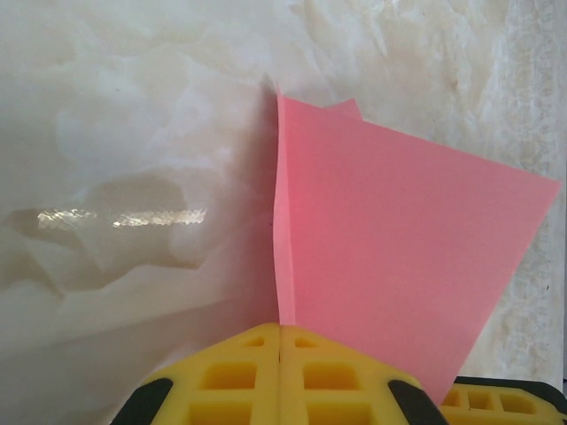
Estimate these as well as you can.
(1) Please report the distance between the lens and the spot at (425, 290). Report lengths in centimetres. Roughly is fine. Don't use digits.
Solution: thirteen centimetres
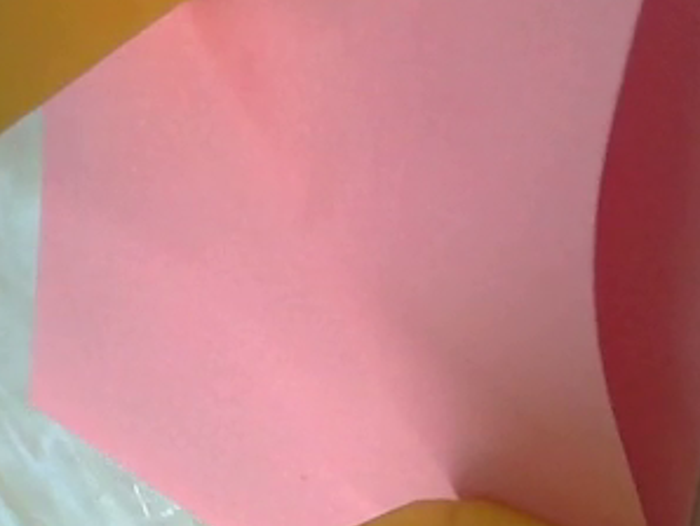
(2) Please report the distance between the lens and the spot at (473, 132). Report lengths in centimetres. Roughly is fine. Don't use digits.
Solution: eight centimetres
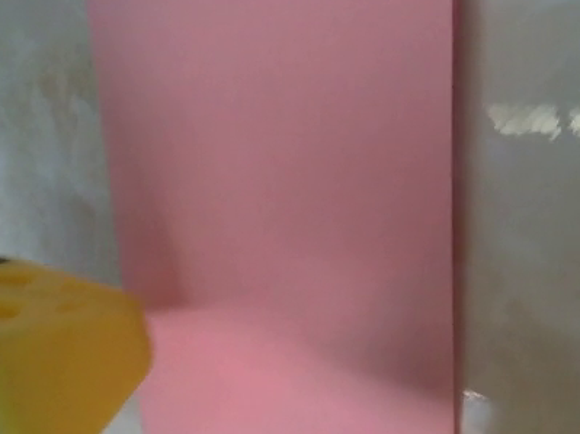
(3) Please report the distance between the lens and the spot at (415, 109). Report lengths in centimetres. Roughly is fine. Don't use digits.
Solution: nine centimetres
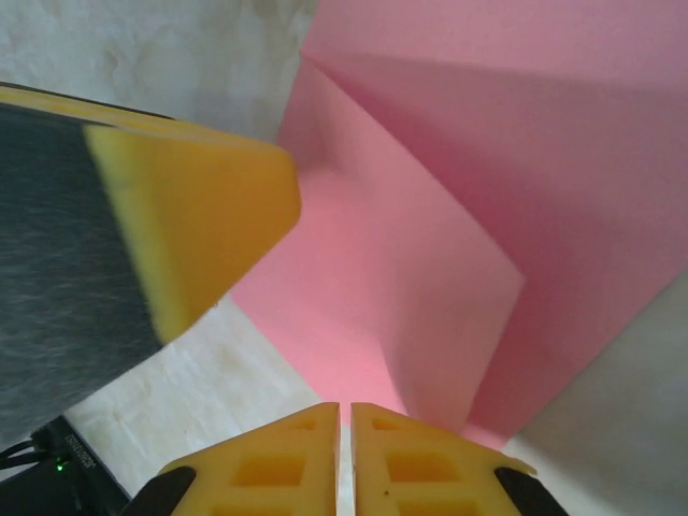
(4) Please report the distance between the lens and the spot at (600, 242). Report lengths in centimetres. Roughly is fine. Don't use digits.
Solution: eight centimetres
